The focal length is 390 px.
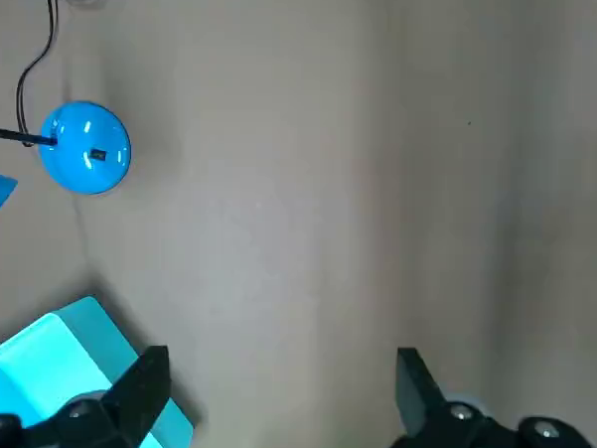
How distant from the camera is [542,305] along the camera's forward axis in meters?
0.627

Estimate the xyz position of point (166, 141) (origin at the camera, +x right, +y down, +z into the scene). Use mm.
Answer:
(-207, -129, 609)

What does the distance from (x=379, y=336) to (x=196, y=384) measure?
332 millimetres

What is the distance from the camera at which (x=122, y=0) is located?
578 mm

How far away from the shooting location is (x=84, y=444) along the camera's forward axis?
79 millimetres

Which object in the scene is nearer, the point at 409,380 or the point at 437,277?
the point at 409,380

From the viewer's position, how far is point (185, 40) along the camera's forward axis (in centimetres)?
58.3

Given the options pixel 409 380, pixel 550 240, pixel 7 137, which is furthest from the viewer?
pixel 550 240

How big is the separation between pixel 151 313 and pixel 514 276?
60.8 cm

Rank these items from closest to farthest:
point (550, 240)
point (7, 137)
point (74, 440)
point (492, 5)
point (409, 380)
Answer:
point (74, 440) → point (409, 380) → point (7, 137) → point (492, 5) → point (550, 240)

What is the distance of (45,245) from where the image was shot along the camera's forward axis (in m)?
0.644

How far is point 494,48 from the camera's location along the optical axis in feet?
1.863

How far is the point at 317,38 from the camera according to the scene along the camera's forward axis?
576mm

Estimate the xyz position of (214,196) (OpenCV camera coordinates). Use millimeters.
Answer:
(-135, -44, 620)

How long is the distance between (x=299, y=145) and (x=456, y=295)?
355 millimetres

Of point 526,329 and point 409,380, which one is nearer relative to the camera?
point 409,380

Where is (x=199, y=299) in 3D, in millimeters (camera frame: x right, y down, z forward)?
(-167, 127, 649)

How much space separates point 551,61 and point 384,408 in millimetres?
621

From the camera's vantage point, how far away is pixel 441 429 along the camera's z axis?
88 mm

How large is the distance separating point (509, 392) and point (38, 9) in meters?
0.977

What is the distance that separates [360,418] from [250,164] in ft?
1.573

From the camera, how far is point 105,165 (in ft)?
1.966
